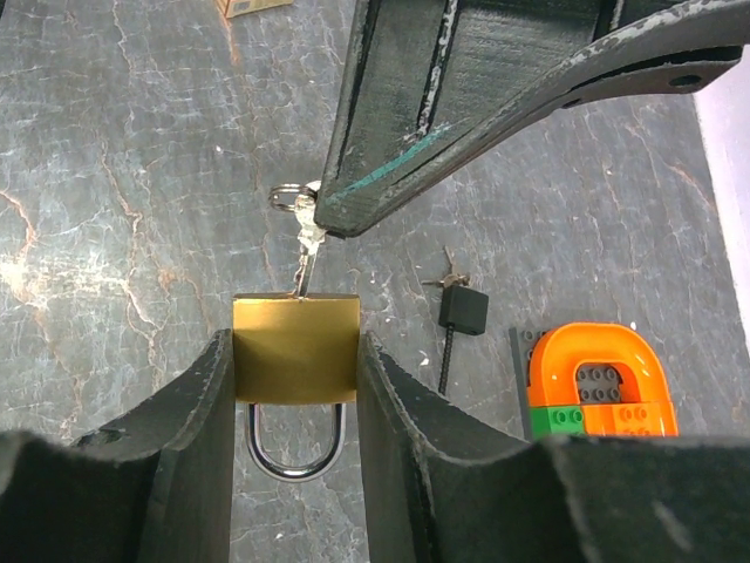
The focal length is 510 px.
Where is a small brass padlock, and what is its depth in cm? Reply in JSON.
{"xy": [295, 333], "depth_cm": 14.3}
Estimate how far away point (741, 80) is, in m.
0.576
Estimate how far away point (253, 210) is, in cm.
37.2
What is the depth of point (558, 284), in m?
0.446
